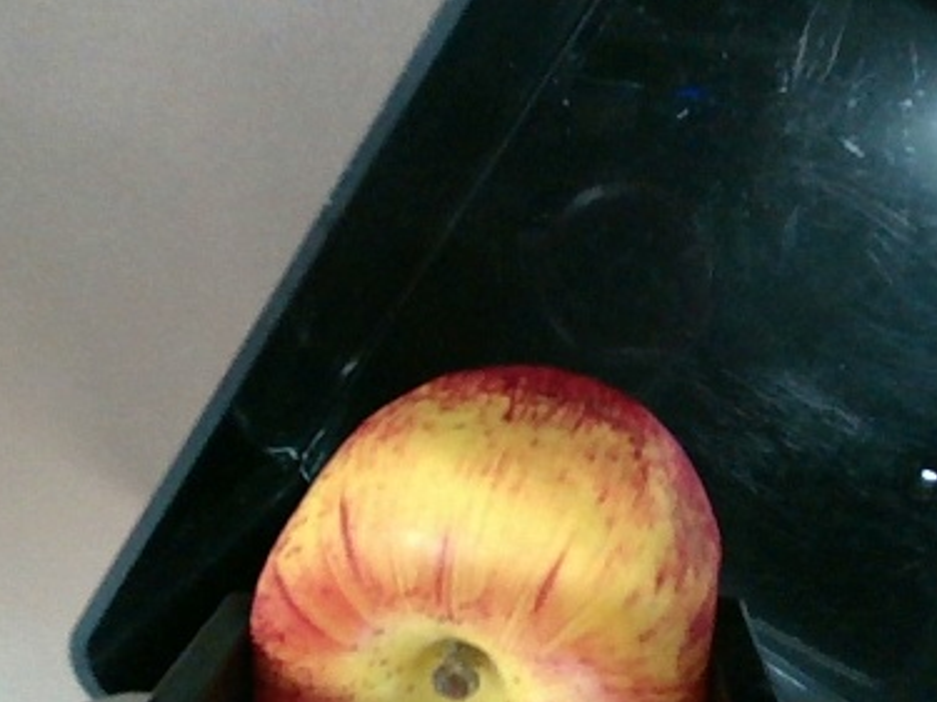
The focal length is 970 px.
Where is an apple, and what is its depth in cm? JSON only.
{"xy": [483, 628], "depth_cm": 12.3}
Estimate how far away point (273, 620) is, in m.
0.13
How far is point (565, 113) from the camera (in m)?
0.26
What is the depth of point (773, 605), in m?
0.28
